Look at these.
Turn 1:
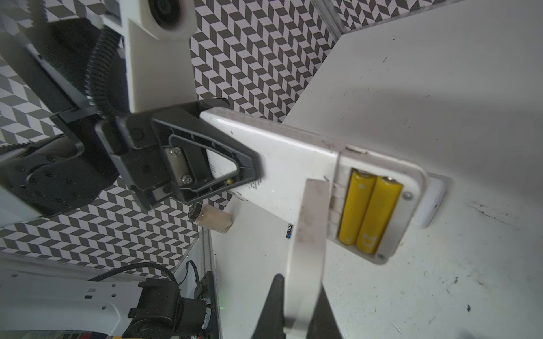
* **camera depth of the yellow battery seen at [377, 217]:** 8.5 centimeters.
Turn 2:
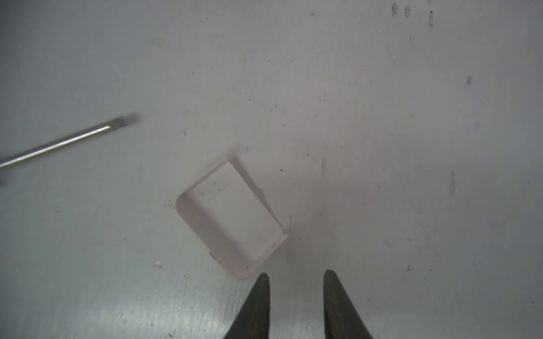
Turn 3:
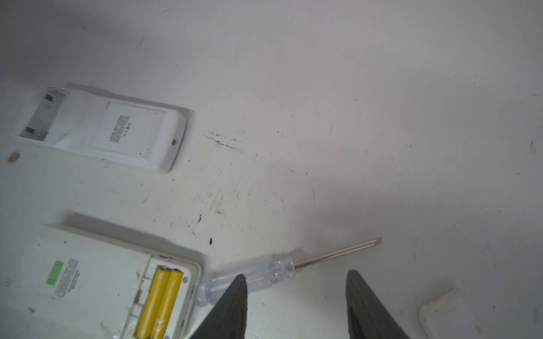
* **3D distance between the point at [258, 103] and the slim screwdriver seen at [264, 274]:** 14.3 centimeters.
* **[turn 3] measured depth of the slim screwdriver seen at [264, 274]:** 14.4 centimeters.
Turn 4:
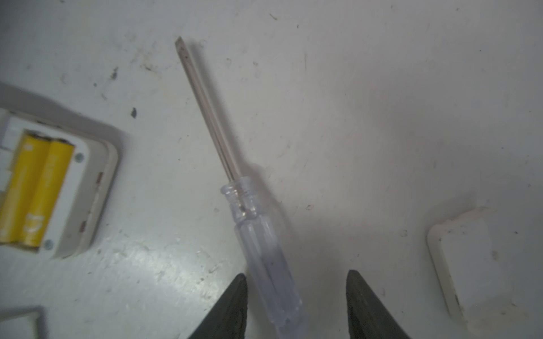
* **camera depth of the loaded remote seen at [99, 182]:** 8.5 centimeters.
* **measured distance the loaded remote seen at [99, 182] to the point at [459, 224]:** 17.6 centimeters.
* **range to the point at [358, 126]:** 10.2 centimeters.
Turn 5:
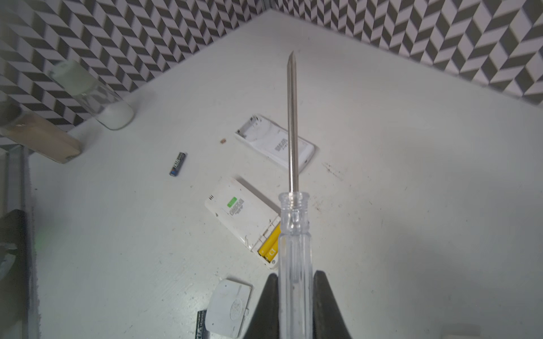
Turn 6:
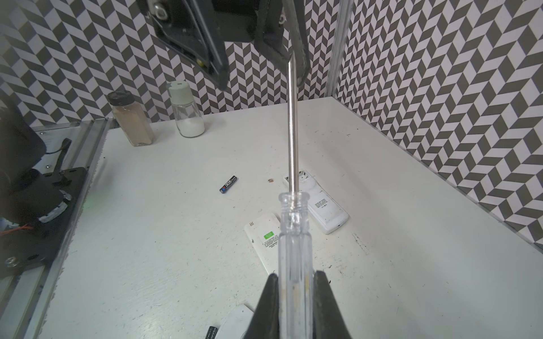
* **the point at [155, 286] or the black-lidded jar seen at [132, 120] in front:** The point at [155, 286].
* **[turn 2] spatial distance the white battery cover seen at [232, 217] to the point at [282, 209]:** 3.0 centimeters.
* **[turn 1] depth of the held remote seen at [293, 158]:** 9.8 centimeters.
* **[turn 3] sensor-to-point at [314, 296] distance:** 13.9 centimeters.
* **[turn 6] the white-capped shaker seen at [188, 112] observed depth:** 46.8 centimeters.
